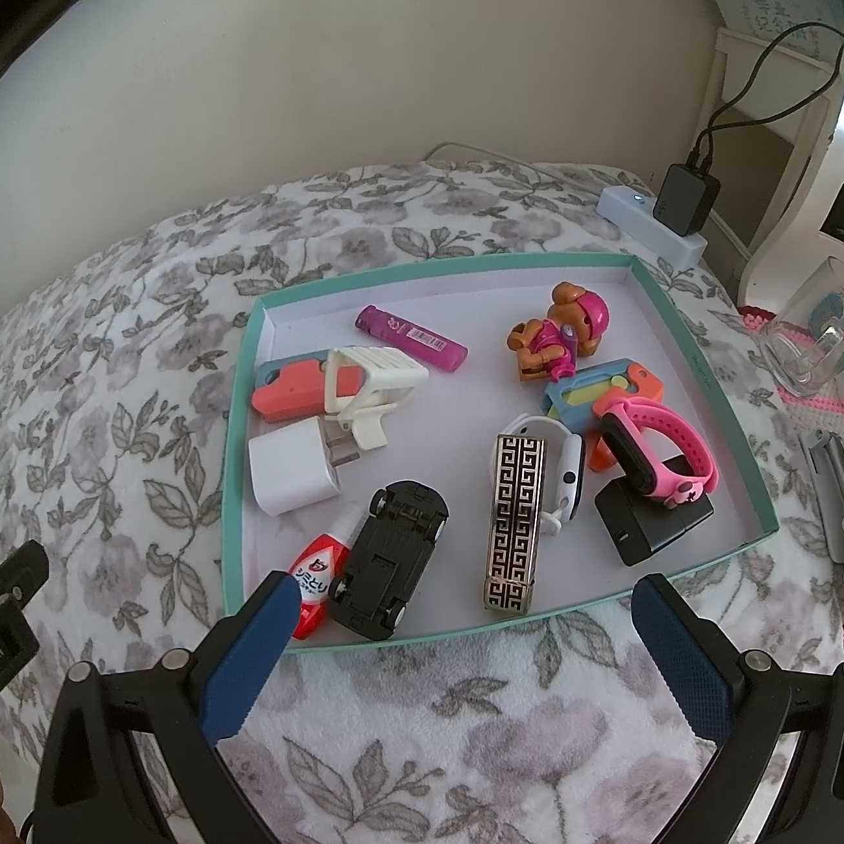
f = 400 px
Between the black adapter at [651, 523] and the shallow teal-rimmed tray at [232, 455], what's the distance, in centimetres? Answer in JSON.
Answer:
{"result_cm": 22.0}
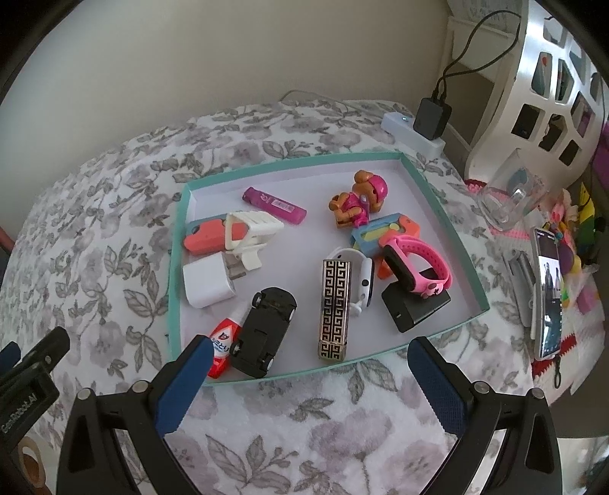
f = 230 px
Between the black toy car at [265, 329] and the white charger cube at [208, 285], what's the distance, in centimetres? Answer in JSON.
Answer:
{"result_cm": 6.6}
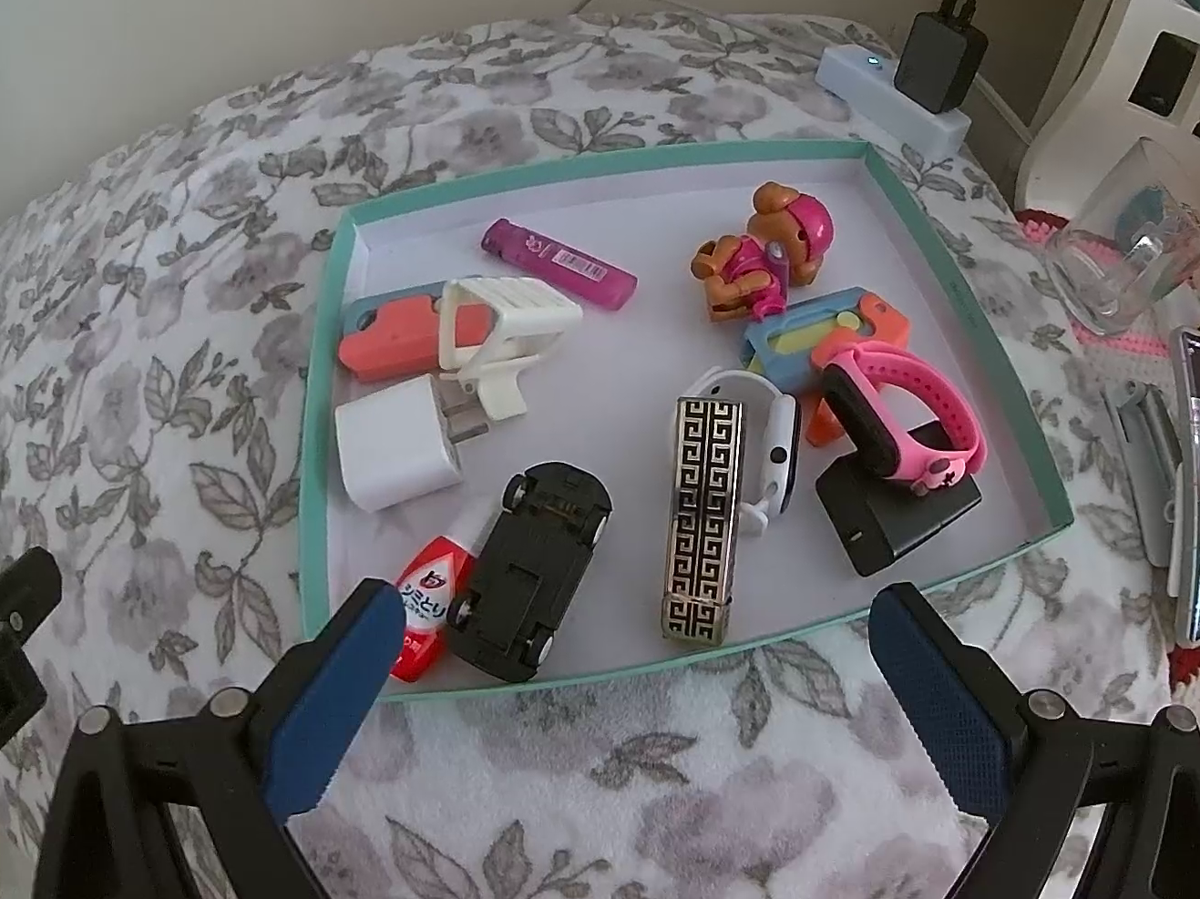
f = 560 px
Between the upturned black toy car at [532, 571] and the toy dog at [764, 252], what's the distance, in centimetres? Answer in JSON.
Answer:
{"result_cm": 15.7}
